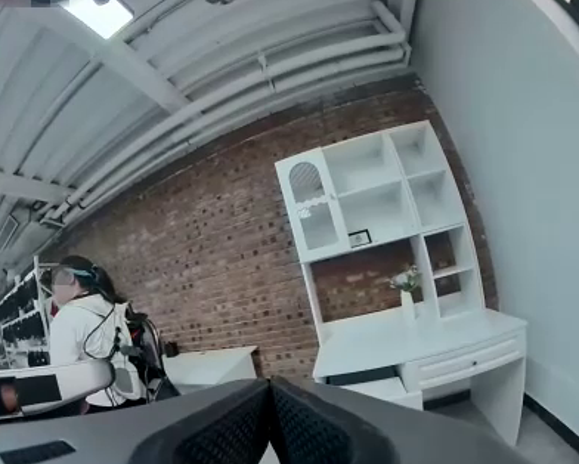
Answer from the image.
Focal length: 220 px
For this image, determine the depth of the point at (341, 65). Tell me briefly. Answer: Roughly 1.4 m.
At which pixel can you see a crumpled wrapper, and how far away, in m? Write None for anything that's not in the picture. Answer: None
From where this photo was taken, how far away is the desk near (433, 336)? Answer in a sentence. Write None for anything that's not in the picture. Answer: That's 0.9 m.
